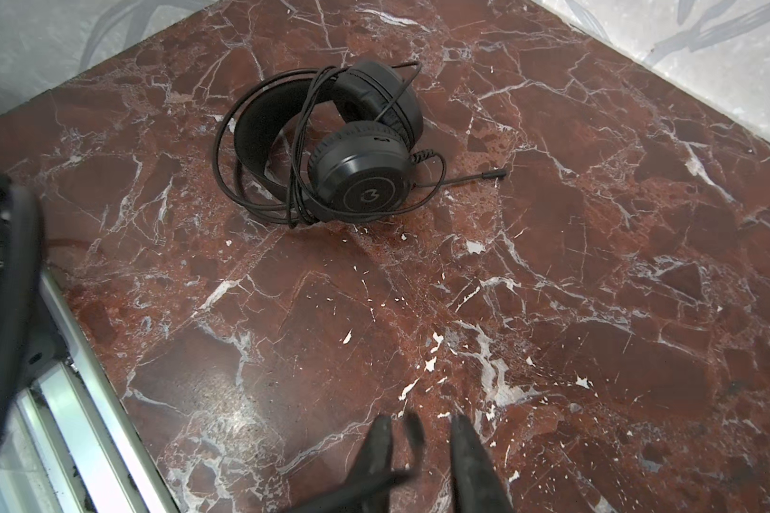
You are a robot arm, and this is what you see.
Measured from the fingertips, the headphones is 21.9 cm away.
